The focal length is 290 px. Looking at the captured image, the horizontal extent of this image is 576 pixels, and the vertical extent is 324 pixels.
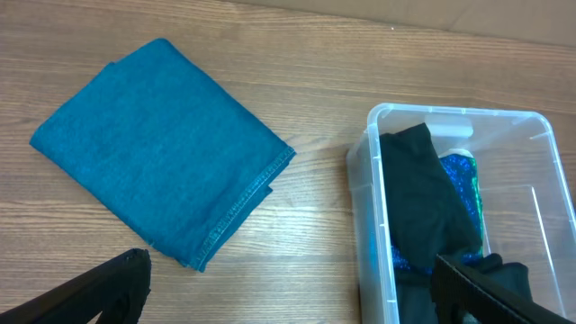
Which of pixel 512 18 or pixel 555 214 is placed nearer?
pixel 555 214

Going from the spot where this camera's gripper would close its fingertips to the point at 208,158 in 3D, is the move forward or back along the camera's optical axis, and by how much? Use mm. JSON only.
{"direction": "forward", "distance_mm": 304}

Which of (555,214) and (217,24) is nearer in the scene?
(555,214)

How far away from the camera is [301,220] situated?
45.4 centimetres

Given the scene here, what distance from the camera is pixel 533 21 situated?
59.5 cm

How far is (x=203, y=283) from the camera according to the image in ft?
1.33

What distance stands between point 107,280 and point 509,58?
797 mm

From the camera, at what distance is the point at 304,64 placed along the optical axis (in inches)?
20.90

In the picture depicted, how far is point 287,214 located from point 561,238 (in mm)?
368

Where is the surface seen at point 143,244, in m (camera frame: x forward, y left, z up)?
(0.407, 0.205, -0.114)

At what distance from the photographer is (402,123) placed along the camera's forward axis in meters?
0.41

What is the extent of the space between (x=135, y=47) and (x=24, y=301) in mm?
394

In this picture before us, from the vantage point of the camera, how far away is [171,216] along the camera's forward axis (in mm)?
370

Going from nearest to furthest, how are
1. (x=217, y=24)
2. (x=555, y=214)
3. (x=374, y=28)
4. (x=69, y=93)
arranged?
(x=555, y=214), (x=69, y=93), (x=217, y=24), (x=374, y=28)

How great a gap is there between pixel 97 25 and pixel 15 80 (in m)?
0.15

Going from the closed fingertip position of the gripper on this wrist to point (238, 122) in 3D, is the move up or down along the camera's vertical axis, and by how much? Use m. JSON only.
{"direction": "up", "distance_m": 0.092}

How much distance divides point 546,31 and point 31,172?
988 millimetres

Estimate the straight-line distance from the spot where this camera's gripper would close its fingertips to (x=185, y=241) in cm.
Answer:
30.2

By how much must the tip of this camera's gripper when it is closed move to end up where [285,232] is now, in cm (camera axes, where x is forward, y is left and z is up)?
(35.0, 0.6, -7.2)

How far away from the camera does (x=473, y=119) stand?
406 mm

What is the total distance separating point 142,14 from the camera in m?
0.50

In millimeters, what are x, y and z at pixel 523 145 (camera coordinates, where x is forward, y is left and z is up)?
(435, -351, 26)

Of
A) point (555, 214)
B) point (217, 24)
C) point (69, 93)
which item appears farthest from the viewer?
point (217, 24)

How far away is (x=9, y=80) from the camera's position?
43.5 cm

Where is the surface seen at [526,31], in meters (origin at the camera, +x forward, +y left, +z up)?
(0.621, -0.508, 0.283)

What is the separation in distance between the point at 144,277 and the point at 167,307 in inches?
14.05
